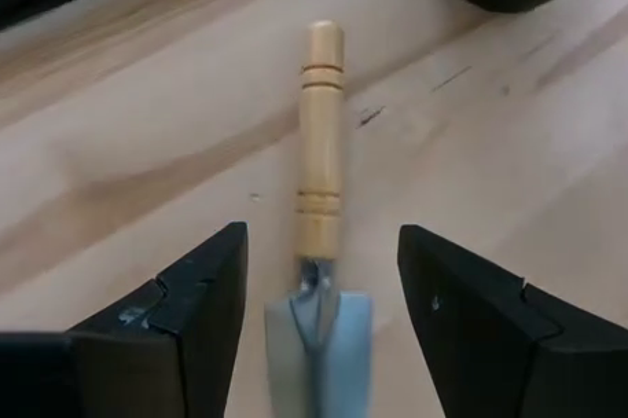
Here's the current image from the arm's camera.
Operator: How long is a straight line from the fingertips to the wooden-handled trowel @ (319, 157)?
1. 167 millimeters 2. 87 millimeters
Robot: 2
